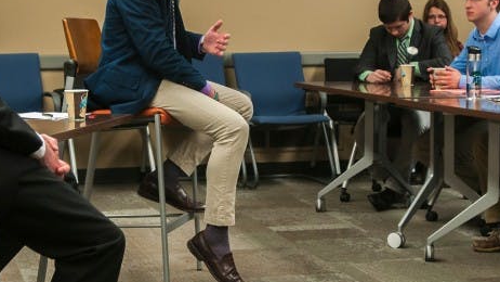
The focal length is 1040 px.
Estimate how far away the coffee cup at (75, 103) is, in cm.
357.0
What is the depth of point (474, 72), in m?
4.805
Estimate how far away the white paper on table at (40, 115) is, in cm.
350.0
